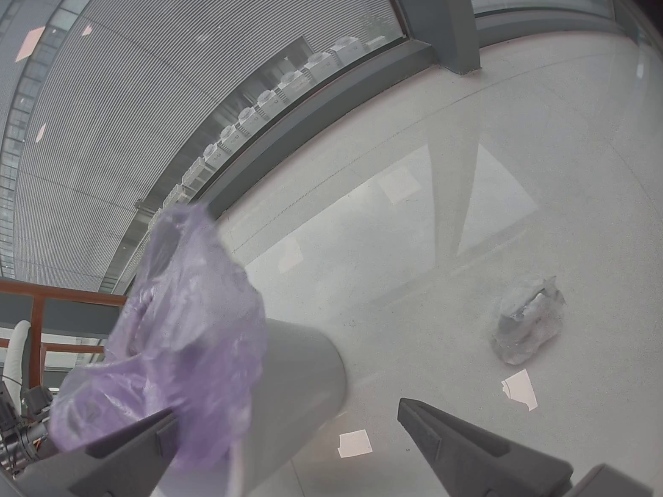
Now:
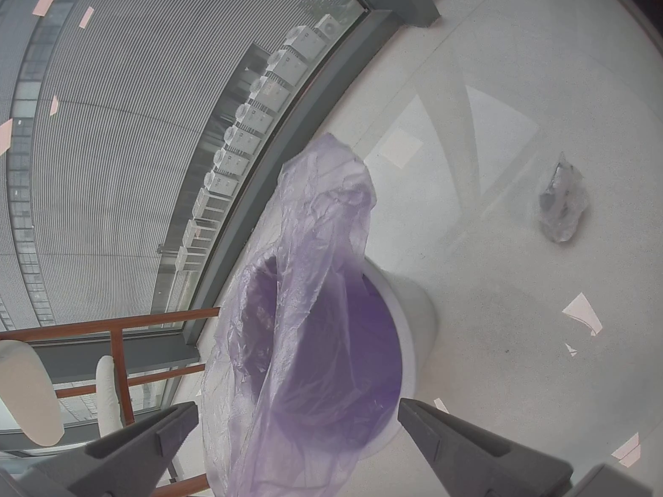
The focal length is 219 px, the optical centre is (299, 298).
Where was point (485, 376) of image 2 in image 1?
[375, 459]
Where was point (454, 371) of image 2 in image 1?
[346, 443]
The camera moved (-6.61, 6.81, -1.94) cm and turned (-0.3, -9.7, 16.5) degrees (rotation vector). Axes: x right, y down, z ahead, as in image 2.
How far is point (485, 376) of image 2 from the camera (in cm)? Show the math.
Same point in image 1: (375, 459)
Lens distortion: too large to triangulate
Depth ≈ 25.6 cm
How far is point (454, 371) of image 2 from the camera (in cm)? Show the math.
Same point in image 1: (346, 443)
Lens distortion: too large to triangulate
Depth ≈ 29.0 cm
